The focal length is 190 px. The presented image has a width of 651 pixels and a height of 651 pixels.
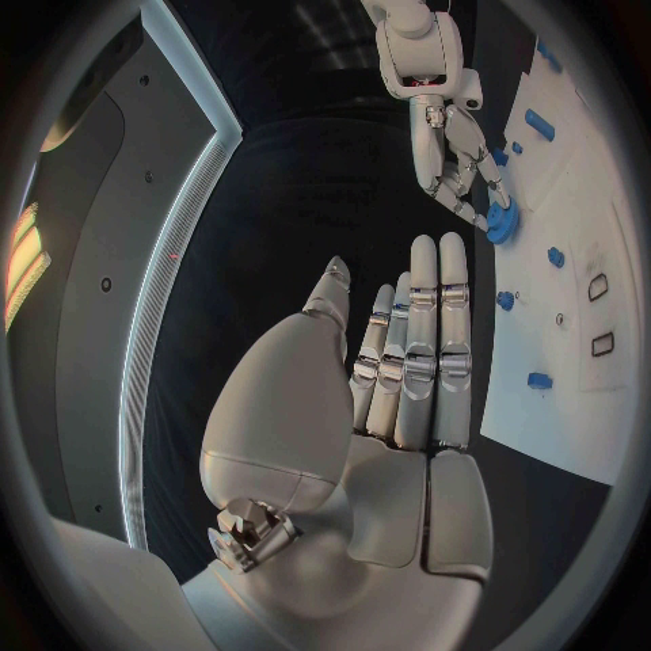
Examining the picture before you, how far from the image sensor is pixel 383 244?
2.073ft

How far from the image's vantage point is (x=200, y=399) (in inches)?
29.18

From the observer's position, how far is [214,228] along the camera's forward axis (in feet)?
3.13

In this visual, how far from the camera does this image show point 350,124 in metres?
0.79

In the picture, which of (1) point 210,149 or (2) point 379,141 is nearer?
(2) point 379,141

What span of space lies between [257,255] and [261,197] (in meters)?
0.31

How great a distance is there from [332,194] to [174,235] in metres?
1.09

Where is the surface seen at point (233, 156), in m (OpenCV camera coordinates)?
(-0.723, -1.046, 1.092)

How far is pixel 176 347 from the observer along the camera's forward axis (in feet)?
2.82

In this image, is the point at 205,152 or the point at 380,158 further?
the point at 205,152

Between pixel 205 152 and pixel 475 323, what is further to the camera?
pixel 205 152

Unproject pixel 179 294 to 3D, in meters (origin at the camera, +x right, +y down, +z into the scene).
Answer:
(-0.936, -0.156, 0.944)

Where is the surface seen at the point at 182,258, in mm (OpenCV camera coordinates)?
(-1005, -373, 1015)

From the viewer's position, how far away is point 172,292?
0.98 meters

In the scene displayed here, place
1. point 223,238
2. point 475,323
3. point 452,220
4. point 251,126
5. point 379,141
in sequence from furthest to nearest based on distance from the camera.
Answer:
point 251,126, point 223,238, point 379,141, point 452,220, point 475,323

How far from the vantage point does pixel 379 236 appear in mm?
642

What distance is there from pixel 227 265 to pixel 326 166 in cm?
63.6

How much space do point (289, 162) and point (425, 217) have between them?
0.75 metres

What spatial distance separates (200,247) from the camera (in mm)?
967

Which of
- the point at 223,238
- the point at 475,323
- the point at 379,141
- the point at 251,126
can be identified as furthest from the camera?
the point at 251,126

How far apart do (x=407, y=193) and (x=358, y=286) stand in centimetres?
38.8

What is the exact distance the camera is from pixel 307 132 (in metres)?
0.88

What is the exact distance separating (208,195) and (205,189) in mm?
48
